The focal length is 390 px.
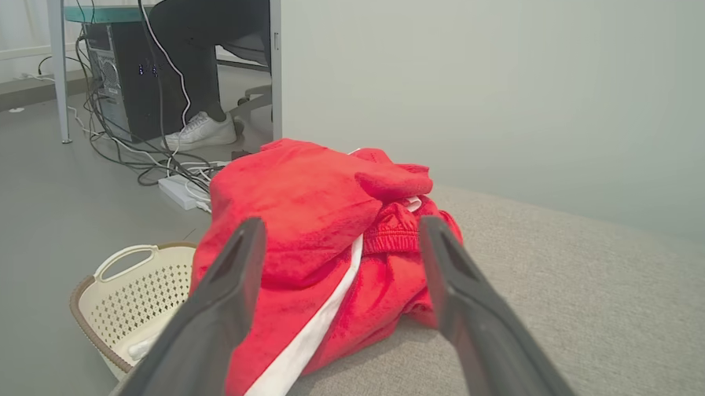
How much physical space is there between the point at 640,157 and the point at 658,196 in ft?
0.270

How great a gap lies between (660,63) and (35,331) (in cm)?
117.7

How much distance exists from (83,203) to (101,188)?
0.093 m

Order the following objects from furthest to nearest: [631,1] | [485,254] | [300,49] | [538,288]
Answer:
1. [300,49]
2. [631,1]
3. [485,254]
4. [538,288]

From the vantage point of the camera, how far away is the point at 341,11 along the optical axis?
768mm

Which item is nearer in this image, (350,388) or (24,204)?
(350,388)

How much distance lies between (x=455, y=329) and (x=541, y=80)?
72.2 centimetres

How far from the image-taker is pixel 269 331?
0.220 meters

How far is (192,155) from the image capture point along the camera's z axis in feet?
4.707

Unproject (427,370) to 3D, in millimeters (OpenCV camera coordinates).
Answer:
(50, 115, 255)

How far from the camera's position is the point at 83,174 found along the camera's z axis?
4.115ft

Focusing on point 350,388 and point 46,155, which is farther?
point 46,155

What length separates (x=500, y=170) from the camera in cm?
77.7

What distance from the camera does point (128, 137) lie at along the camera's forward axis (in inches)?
57.06

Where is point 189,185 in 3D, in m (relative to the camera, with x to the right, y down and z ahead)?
(-0.507, -0.039, 1.201)

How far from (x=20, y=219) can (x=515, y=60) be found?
1.254 m

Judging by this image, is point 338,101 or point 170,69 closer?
point 338,101

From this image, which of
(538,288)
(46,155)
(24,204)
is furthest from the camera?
(46,155)

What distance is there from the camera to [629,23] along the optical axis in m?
0.602

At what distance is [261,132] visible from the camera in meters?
1.624

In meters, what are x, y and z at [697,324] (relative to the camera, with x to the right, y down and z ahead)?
(0.273, 0.100, 0.294)

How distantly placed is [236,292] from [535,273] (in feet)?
1.089

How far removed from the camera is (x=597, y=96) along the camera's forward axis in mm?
660
